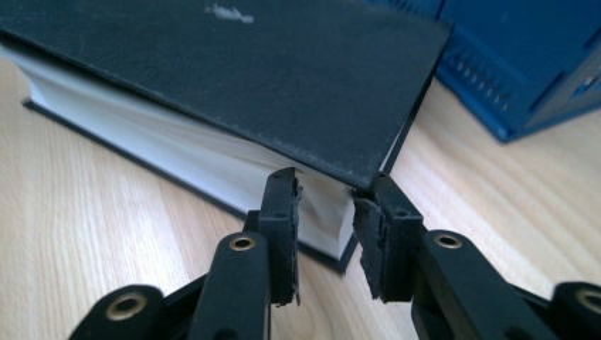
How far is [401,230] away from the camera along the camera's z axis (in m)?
0.07

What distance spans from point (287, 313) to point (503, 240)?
0.10 metres

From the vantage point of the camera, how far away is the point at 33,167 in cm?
16.2

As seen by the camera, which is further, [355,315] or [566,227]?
[566,227]

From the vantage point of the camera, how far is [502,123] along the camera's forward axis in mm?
176

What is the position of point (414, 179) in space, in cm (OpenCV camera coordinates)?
(6.0, 0.5, 16.1)

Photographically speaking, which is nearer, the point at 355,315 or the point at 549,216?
the point at 355,315

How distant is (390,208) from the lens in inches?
2.89

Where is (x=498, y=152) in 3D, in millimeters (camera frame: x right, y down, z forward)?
(111, -10, 172)

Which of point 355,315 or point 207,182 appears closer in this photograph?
point 355,315

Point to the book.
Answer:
(234, 78)

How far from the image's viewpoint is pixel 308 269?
12.8cm

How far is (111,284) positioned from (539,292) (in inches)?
7.14

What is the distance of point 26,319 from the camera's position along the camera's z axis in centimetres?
12.1

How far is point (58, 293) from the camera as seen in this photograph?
0.13 metres

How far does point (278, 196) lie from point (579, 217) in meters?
0.16

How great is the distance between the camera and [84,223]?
0.14 meters

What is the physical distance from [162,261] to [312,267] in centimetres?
6.7
